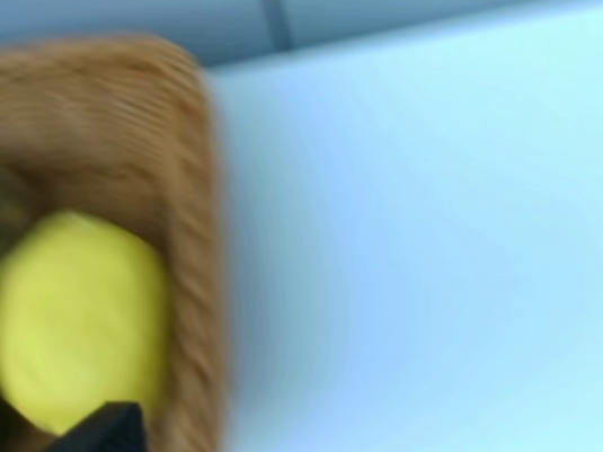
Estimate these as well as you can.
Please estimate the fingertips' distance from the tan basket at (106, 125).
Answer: 24.7 cm.
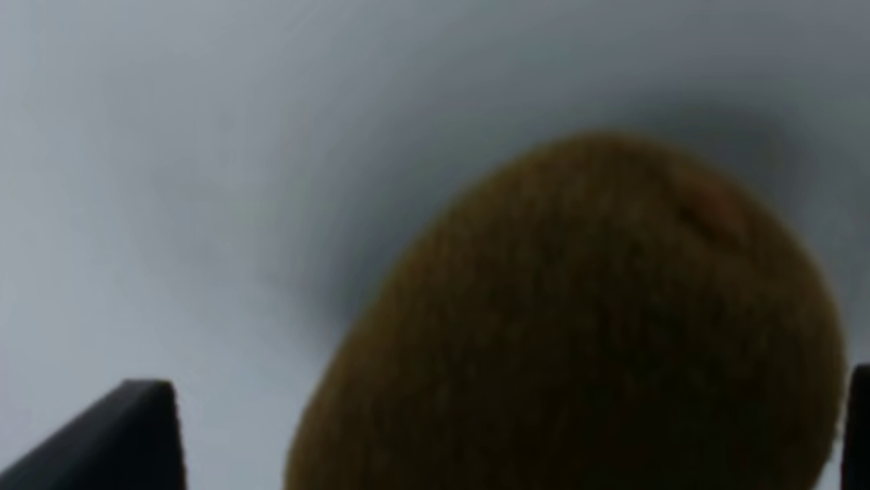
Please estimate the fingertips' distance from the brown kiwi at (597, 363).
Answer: 2.8 cm.
